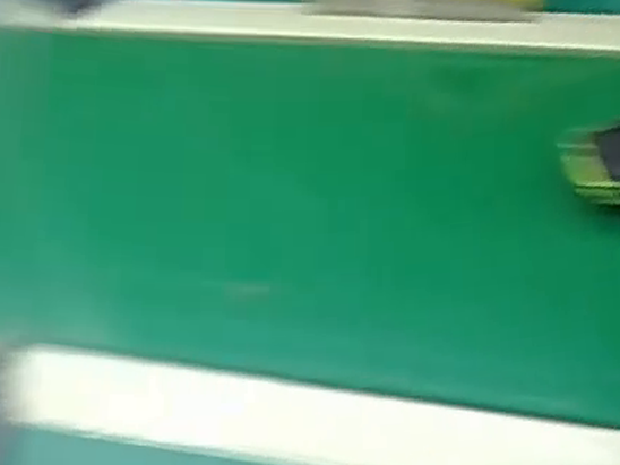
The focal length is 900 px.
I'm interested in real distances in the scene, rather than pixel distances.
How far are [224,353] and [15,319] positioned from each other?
15.8 cm

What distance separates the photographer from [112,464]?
42.7cm

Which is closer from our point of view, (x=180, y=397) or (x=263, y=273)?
(x=180, y=397)

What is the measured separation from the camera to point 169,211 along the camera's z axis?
0.720m

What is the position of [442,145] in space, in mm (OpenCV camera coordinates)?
(105, -69, 708)

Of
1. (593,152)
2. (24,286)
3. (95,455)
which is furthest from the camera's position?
(24,286)

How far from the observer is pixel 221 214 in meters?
0.726

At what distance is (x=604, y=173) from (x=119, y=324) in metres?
0.388

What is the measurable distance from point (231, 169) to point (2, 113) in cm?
17.6

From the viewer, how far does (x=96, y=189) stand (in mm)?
708

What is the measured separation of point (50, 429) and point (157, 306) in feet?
0.881

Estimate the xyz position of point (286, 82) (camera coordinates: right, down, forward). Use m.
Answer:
(-0.019, -0.122, 0.733)

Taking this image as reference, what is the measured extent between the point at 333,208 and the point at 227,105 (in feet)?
0.391

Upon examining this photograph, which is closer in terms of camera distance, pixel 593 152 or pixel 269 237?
pixel 593 152

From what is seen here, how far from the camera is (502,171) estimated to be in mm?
690

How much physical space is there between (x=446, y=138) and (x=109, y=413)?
14.29 inches

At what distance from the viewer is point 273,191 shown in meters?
0.728

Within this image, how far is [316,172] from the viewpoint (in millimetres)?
726

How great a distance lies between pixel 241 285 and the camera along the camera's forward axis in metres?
0.719

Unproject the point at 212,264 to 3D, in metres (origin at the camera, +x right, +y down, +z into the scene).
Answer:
(-0.078, 0.025, 0.721)

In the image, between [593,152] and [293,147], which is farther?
[293,147]

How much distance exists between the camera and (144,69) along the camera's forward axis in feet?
2.355

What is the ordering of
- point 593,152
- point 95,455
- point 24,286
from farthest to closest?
point 24,286, point 593,152, point 95,455
